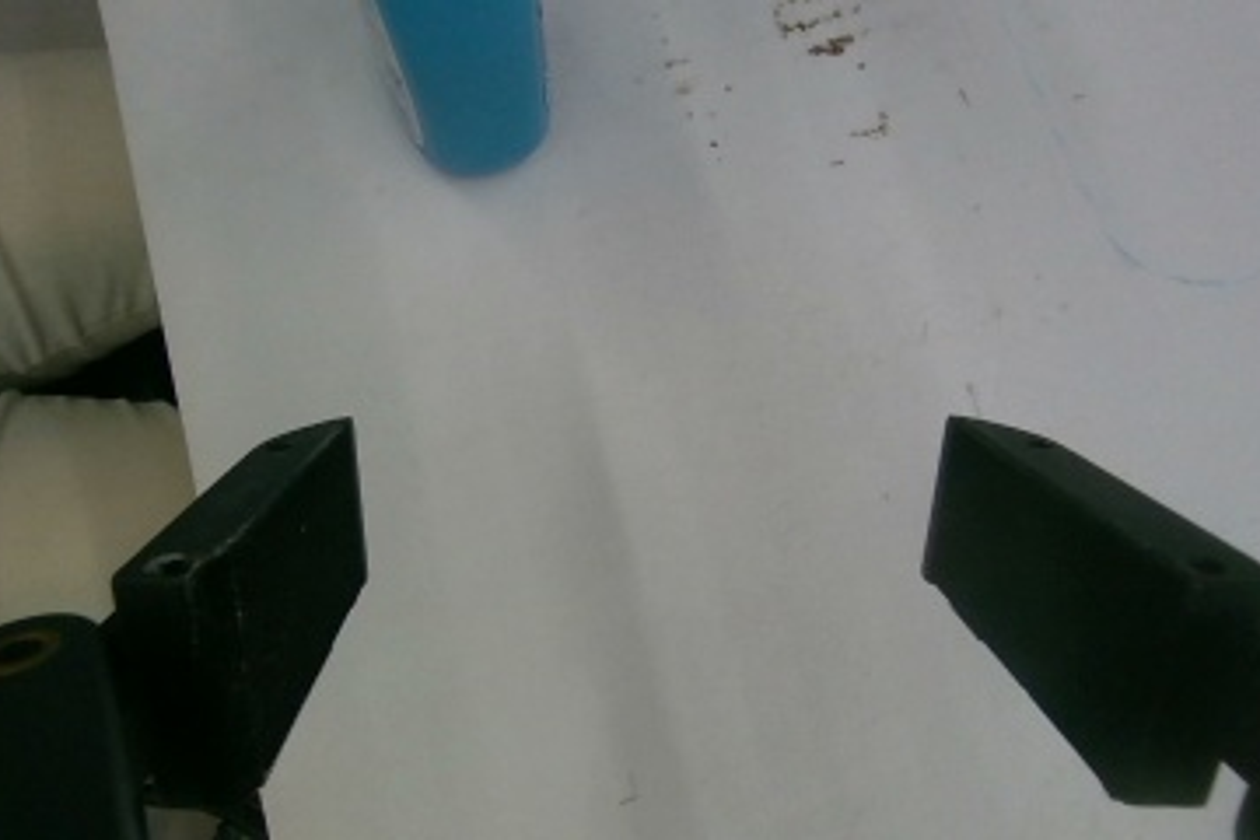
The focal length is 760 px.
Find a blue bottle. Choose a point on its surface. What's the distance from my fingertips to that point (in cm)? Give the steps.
Where the fingertips would meet: pixel (636, 463), depth ≈ 11.2 cm
Blue bottle: pixel (467, 54), depth ≈ 19.1 cm
Forward = object depth - fingertip depth = 19.1 - 11.2 = 7.9 cm
Right of the fingertips ≈ -3.6 cm
Down from the fingertips ≈ -9.8 cm
Straight-line distance = sqrt(forward^2 + right^2 + down^2) = sqrt(7.9^2 + (-3.6)^2 + (-9.8)^2) = 13.1 cm
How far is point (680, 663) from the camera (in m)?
0.222
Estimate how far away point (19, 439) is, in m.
0.356
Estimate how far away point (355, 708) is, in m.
0.219
